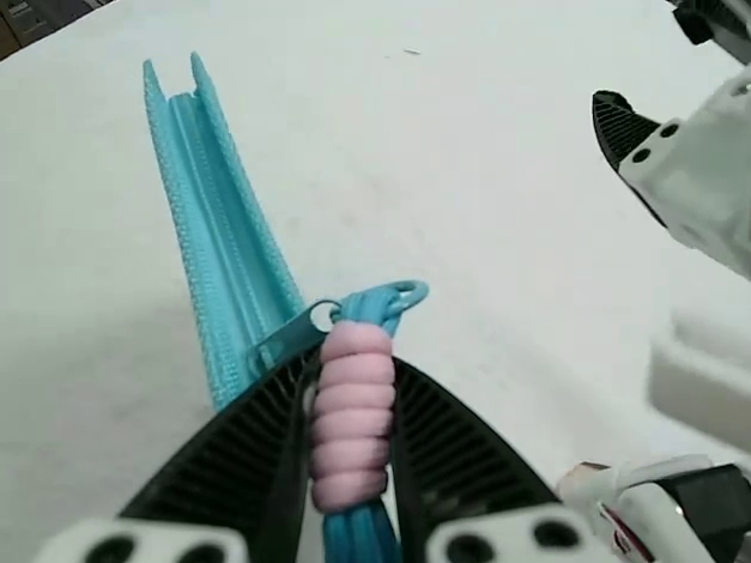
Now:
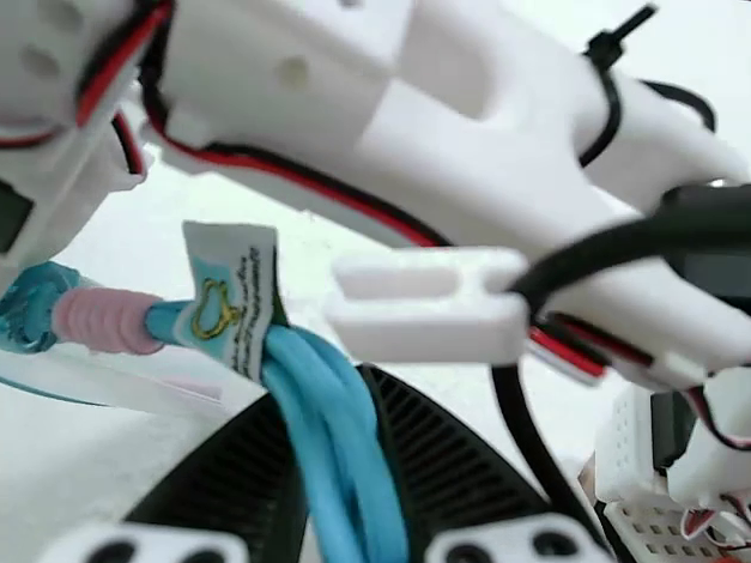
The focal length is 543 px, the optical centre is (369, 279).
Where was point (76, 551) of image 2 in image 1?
on the gripper
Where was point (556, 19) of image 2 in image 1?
[603, 32]
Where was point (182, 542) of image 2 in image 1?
on the gripper
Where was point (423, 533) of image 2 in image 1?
on the gripper
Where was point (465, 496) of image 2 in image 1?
on the gripper
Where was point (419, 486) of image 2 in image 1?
on the gripper
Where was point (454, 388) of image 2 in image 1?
hidden
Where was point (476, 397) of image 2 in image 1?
hidden
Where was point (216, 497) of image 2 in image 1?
on the gripper
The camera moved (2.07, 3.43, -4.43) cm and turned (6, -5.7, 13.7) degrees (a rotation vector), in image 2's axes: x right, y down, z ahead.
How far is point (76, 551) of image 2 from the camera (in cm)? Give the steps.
Same point in image 1: it moves with the camera, so can't triangulate
Estimated depth ≈ 7.0 cm
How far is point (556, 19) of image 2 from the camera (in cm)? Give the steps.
Same point in image 1: (603, 32)
Lens distortion: small
With the camera's turn undone = (603, 32) rotated by (-6, 5.7, -13.7) degrees = (597, 35)
Shift in x = 597 - 556 = 41 px
Pixels from centre = 597 - 369 = 228 px
Depth = (focal length × move right - pixels from centre × move ahead) / shift = (543 × 2.07 - 228 × (-4.43)) / 41 = (1124.01 - (-1010.04)) / 41 = 2134.05 / 41 = 52.1 cm
